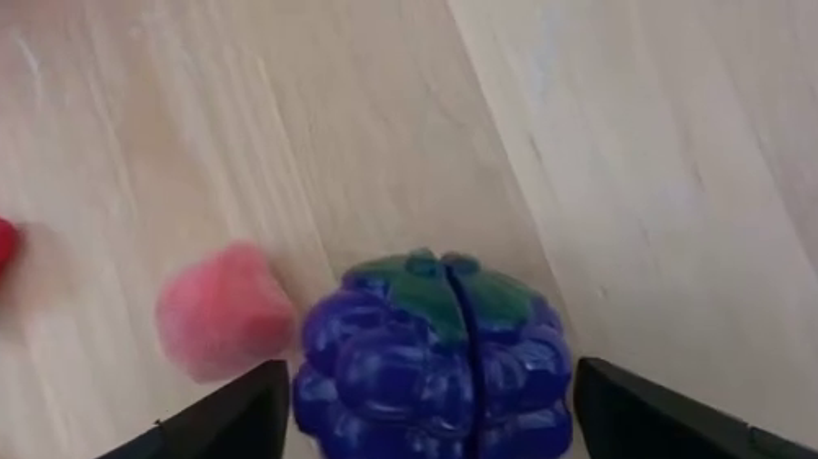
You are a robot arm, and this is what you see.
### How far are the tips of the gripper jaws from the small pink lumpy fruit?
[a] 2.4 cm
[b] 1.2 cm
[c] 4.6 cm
[c] 4.6 cm

